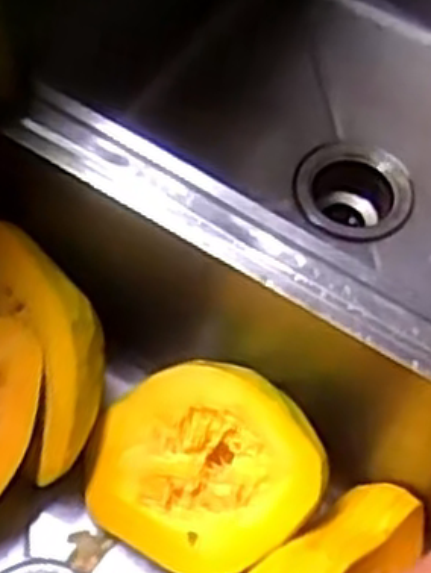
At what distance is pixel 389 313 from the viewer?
0.671 meters

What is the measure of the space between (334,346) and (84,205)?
8.03 inches

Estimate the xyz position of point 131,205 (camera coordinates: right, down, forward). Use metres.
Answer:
(-0.058, -0.056, 0.699)

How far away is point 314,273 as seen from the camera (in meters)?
0.681

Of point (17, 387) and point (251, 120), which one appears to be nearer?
point (17, 387)

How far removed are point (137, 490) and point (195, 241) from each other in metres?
0.222

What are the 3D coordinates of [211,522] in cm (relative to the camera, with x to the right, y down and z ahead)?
(-0.3, 17.5, 76.9)

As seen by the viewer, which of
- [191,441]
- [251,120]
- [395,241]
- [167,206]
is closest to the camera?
[167,206]

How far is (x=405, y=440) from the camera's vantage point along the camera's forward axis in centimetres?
75.1

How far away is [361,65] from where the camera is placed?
118.8 cm

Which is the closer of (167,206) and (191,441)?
(167,206)

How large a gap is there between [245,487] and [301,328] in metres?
0.136

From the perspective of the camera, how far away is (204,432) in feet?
2.524

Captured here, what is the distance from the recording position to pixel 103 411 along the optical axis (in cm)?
84.4

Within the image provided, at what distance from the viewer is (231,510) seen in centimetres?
76.3

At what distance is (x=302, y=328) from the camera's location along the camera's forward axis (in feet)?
2.283

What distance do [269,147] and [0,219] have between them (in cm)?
60.2

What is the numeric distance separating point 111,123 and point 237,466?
0.267 metres

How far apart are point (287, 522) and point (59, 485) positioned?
18.8cm

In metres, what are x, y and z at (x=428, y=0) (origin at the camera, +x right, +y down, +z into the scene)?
(0.240, -0.322, 1.159)

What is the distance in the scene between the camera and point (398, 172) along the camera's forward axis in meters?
1.080

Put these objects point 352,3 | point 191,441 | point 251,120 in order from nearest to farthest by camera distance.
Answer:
1. point 191,441
2. point 352,3
3. point 251,120

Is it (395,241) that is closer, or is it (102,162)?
(102,162)
